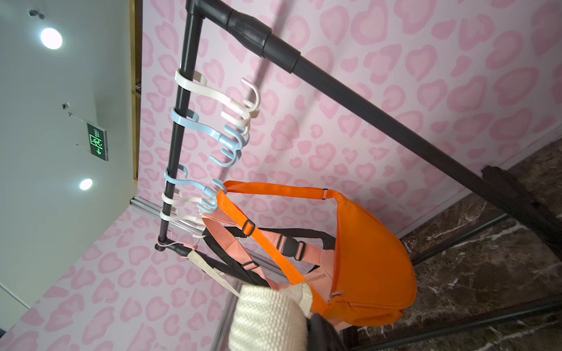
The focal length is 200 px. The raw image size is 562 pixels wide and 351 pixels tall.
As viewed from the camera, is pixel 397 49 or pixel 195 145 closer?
pixel 397 49

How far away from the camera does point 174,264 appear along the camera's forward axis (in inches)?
31.65

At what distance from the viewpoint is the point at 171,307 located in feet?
2.410

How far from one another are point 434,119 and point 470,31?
149 mm

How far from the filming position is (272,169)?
0.602m

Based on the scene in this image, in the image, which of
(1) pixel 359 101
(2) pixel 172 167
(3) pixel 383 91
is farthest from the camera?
(3) pixel 383 91

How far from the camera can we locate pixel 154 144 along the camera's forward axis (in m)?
0.668

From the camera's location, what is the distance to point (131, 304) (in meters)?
0.696

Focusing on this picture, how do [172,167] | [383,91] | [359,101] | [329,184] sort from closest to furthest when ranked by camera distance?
[359,101] → [172,167] → [383,91] → [329,184]

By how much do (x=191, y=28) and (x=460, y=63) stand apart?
0.473m

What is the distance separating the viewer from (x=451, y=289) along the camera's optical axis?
0.447 meters

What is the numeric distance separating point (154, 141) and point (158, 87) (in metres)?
0.185

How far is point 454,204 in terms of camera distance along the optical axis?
497mm

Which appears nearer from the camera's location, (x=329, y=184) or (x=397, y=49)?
(x=397, y=49)

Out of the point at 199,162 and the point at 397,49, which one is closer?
the point at 397,49

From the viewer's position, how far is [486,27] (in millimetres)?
342

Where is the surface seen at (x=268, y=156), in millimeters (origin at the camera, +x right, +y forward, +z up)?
(-31, 580, 53)

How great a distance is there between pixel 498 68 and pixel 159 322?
44.08 inches

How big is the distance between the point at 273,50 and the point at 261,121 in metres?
0.340

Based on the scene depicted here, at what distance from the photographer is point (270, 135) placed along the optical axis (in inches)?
21.20

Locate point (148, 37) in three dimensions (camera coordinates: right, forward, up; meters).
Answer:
(-0.318, 0.478, 0.315)

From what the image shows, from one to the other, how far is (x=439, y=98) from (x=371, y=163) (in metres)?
0.187

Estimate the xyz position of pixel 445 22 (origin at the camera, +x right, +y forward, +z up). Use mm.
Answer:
(298, 352, 257)
